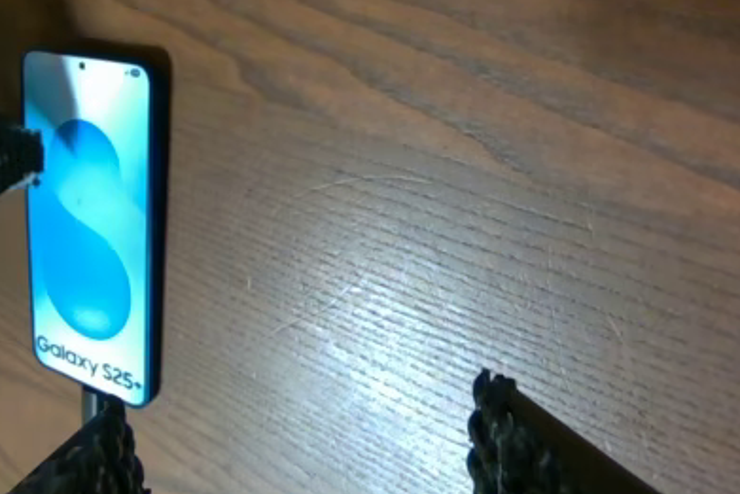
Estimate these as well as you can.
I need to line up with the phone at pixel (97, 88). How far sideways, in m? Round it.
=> left: 0.08 meters
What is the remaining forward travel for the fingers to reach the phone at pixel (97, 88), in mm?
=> 177 millimeters
